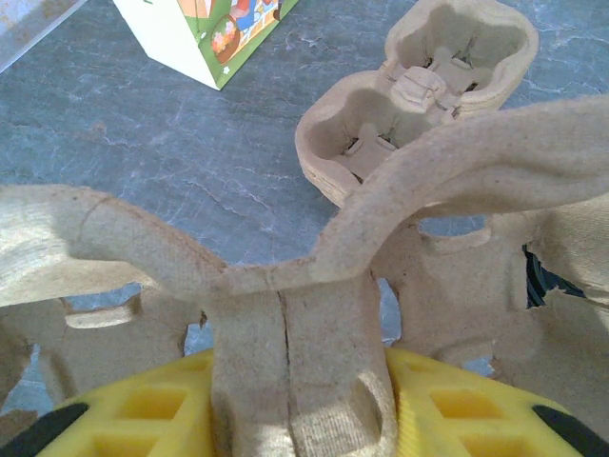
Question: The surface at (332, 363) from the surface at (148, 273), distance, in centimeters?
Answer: approx 3.5 cm

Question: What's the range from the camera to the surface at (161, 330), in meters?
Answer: Somewhere near 0.096 m.

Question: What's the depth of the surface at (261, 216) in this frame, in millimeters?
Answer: The depth is 335 mm.

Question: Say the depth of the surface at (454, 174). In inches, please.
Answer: That's 2.7 in.

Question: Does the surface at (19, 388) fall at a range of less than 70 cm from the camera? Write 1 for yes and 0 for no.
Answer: 1

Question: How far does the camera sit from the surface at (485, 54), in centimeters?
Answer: About 31.8 cm.

